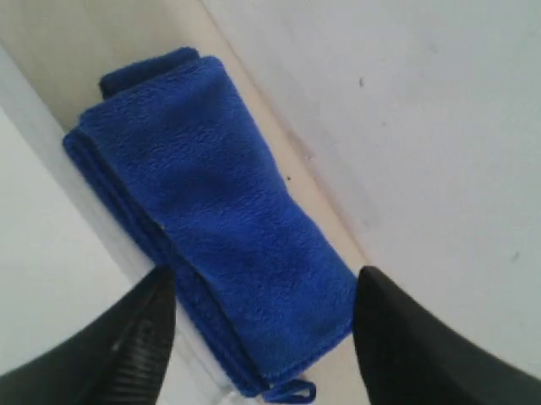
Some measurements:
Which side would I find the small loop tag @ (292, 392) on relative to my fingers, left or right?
right
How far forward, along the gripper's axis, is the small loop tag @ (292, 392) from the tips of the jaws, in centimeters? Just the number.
6.1
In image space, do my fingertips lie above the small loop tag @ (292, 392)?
yes
